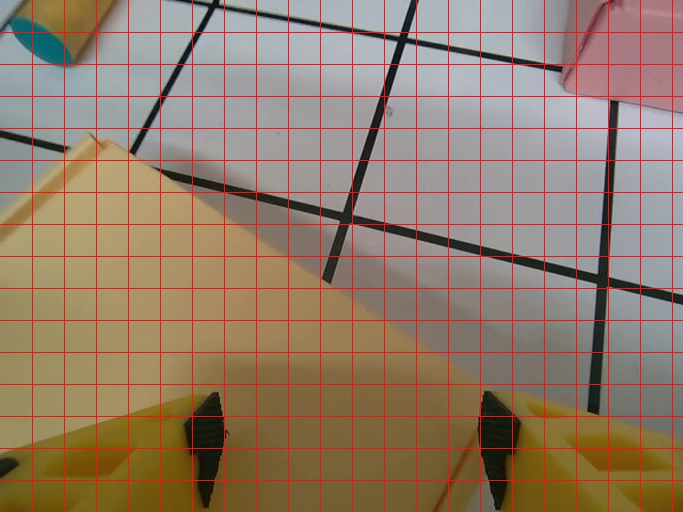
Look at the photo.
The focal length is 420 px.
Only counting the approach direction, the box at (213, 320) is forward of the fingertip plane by 2.9 cm.
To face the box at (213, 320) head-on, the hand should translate 3.7 cm left and 0.5 cm up.
